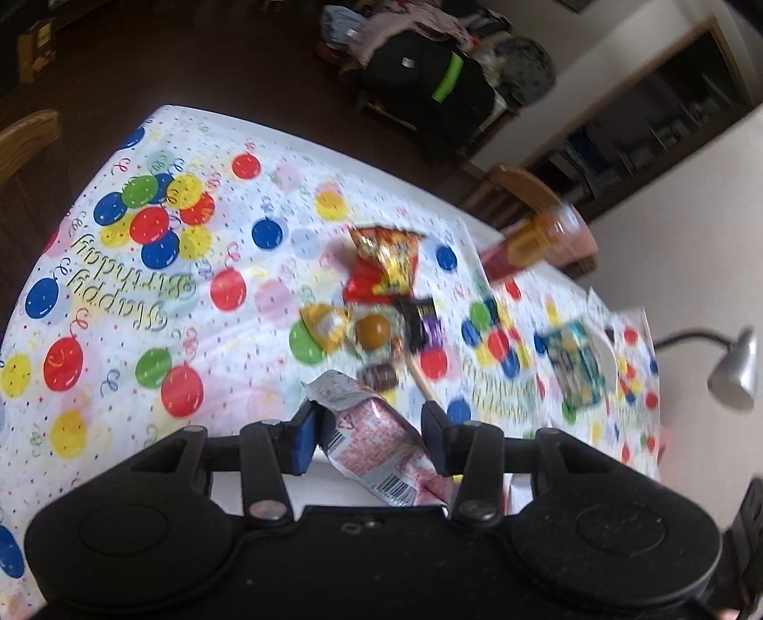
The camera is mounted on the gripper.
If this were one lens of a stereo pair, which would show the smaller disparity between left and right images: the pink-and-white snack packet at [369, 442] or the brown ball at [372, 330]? the brown ball
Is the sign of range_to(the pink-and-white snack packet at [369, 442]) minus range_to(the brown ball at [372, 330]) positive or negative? negative
